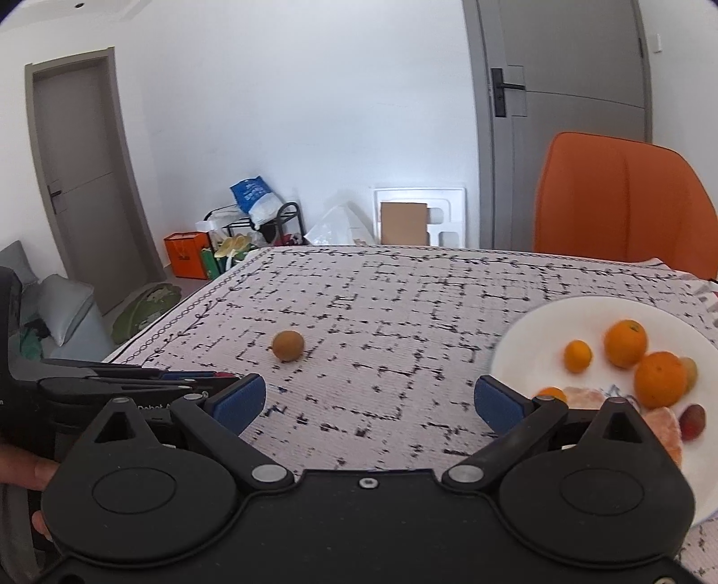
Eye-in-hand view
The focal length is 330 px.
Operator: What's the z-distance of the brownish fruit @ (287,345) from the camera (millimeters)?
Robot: Approximately 268mm.
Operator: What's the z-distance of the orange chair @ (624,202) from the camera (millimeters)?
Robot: Approximately 524mm.
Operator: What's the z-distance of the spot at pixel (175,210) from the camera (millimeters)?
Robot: Approximately 2247mm.
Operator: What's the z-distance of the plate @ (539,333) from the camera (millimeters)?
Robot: Approximately 225mm.
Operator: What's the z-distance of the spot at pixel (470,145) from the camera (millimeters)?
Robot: Approximately 1402mm.
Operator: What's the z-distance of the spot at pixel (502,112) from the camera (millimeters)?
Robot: Approximately 1258mm.
